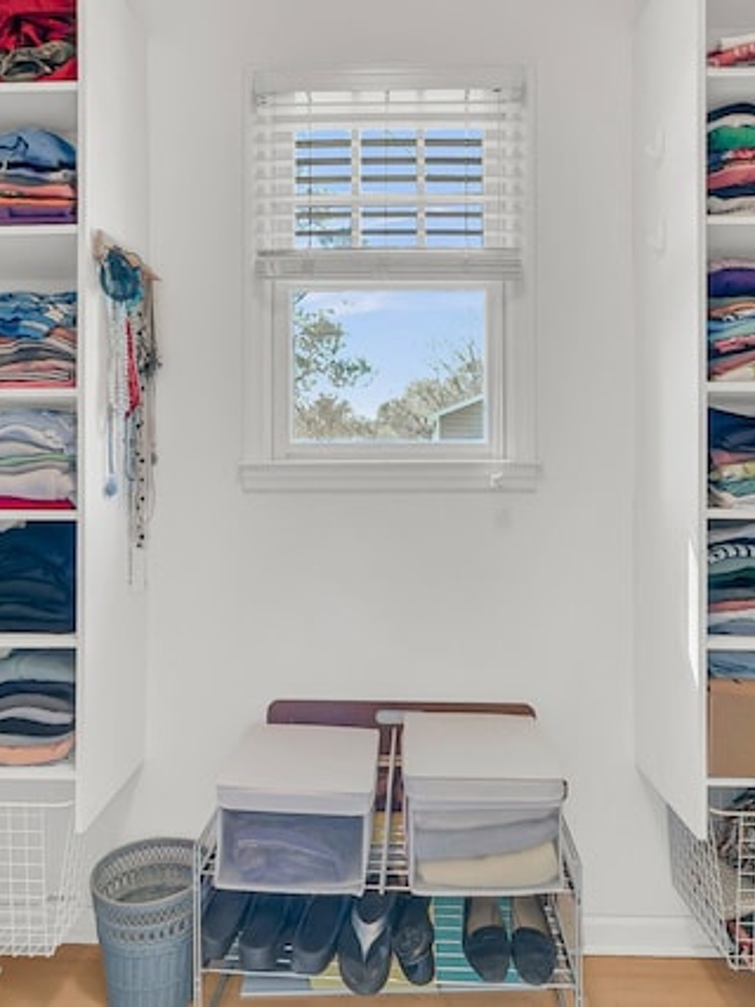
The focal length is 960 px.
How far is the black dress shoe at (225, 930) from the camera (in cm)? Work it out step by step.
Edge pixels: (232, 891), (207, 965)
Actual span across the view ~ 16.9 cm
Span in pixels = sqrt((232 - 207)**2 + (965 - 891)**2) = 78 px
Distance from the camera = focal length * actual span / span in pixels = 960 * 16.9 / 78 = 208.0 cm
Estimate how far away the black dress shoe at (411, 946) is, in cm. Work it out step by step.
Edge pixels: (411, 896), (415, 985)
Actual span across the view ~ 18.3 cm
Span in pixels = sqrt((415 - 411)**2 + (985 - 896)**2) = 89 px
Distance from the camera = focal length * actual span / span in pixels = 960 * 18.3 / 89 = 197.4 cm
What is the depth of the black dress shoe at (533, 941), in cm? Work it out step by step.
Edge pixels: (530, 896), (536, 986)
Actual span across the view ~ 18.9 cm
Span in pixels = sqrt((536 - 530)**2 + (986 - 896)**2) = 90 px
Distance from the camera = focal length * actual span / span in pixels = 960 * 18.9 / 90 = 201.6 cm
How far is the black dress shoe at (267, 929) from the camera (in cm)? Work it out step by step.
Edge pixels: (280, 895), (253, 972)
Actual span across the view ~ 17.1 cm
Span in pixels = sqrt((280 - 253)**2 + (972 - 895)**2) = 82 px
Distance from the camera = focal length * actual span / span in pixels = 960 * 17.1 / 82 = 200.2 cm
